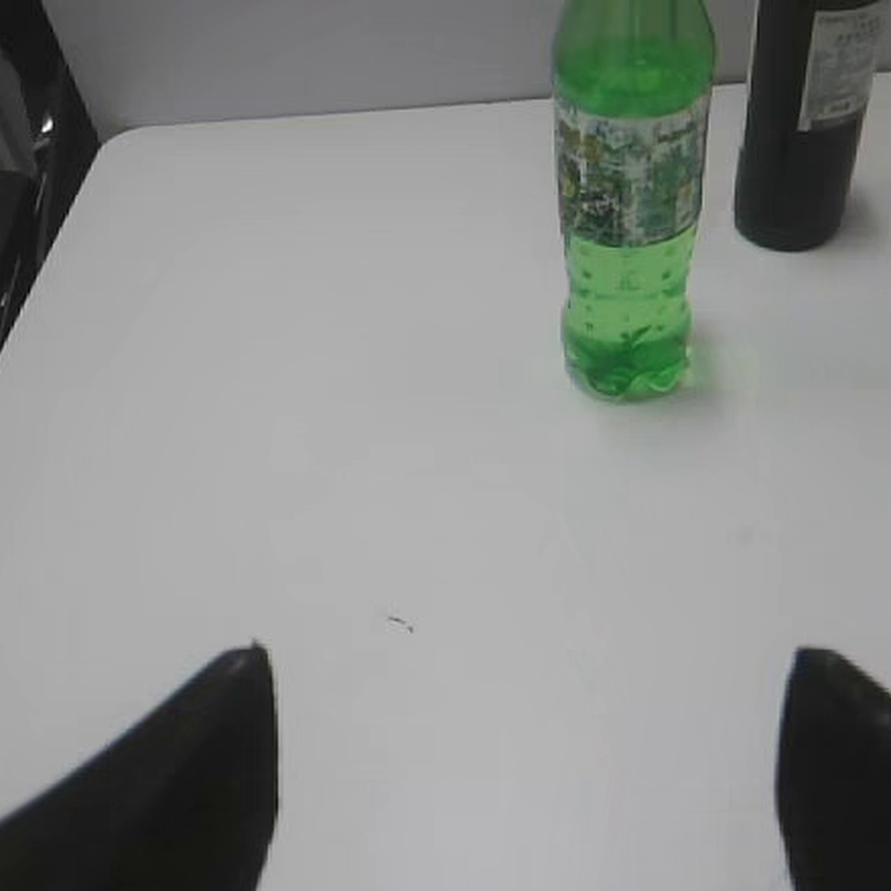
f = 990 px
The left/right gap between the gripper fingers and the wine bottle @ (812,45) measures 13.6 cm to the right.
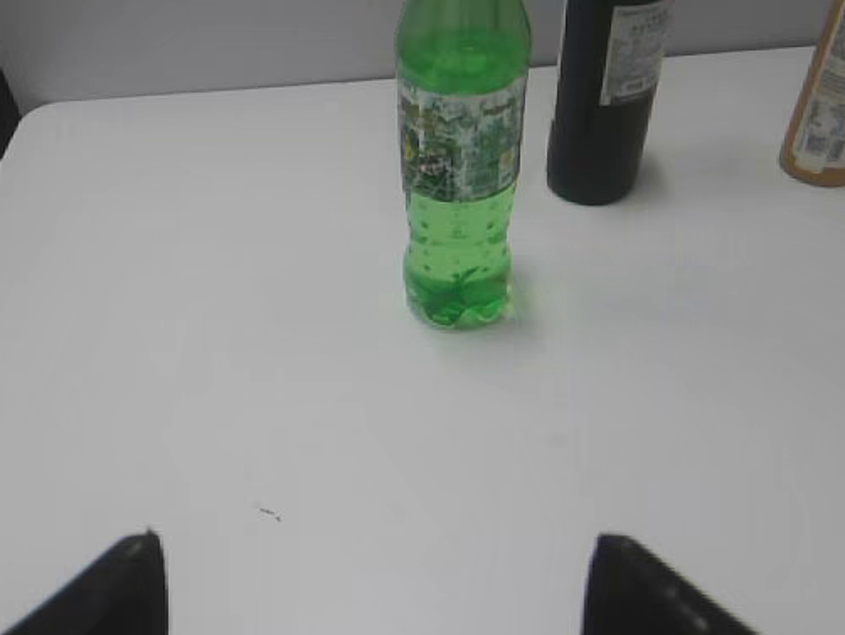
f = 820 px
The left/right gap between the gripper fingers and the wine bottle @ (615,34) measures 13.7 cm to the right.
